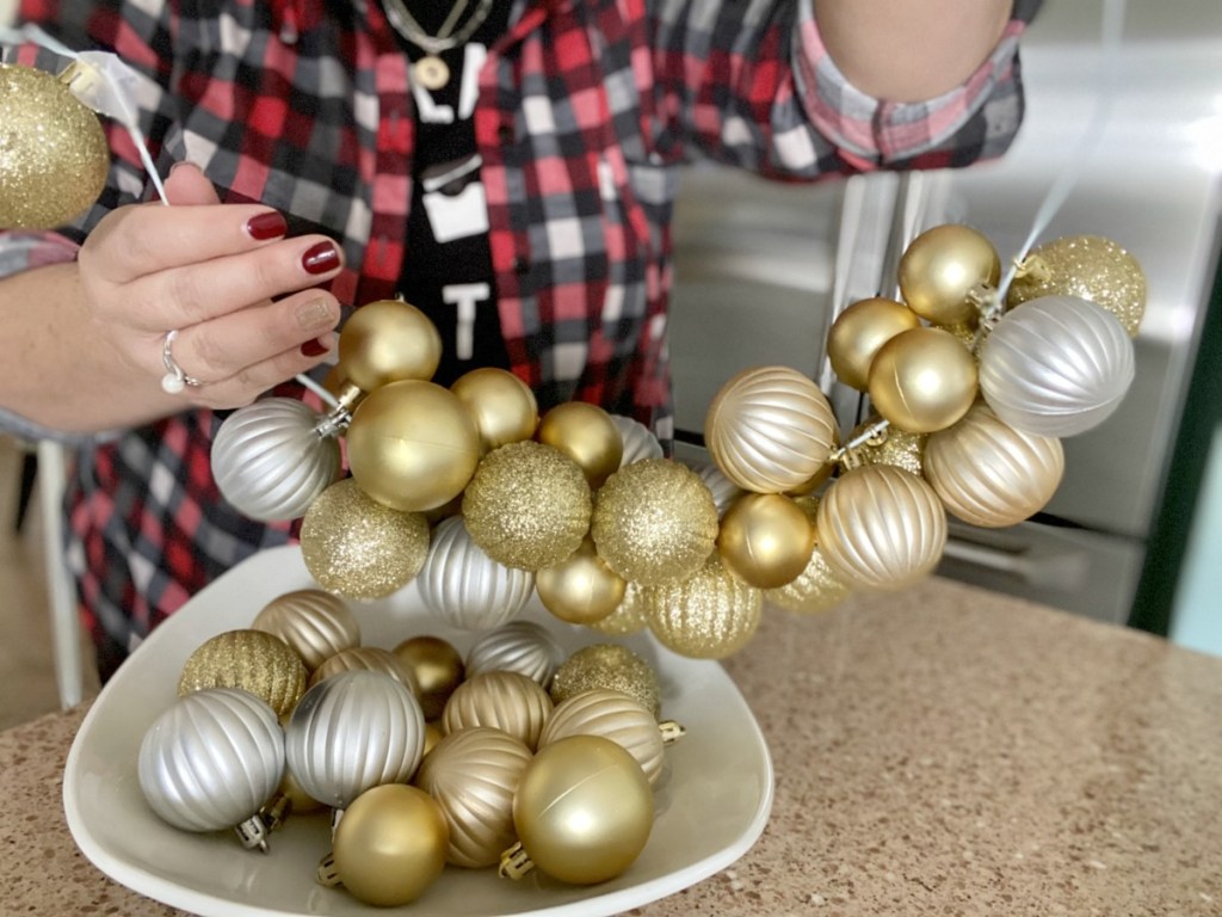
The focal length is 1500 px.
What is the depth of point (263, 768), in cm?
48.3
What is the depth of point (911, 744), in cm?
63.0
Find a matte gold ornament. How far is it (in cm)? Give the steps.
Pixel: (580, 812)
Edges: (518, 877), (624, 751)
Apparent size = √((624 − 518)² + (877 − 751)²) = 165 px
Physical size ≈ 5.1 cm
Depth = focal length × physical size / apparent size = 1500 × 5.1 / 165 = 46.4 cm
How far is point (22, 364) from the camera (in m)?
0.631
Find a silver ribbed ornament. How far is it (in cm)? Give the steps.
Pixel: (1056, 365)
Edges: (980, 385), (1131, 348)
Apparent size = √((1131 − 980)² + (385 − 348)²) = 155 px
Physical size ≈ 5.0 cm
Depth = focal length × physical size / apparent size = 1500 × 5.0 / 155 = 48.4 cm
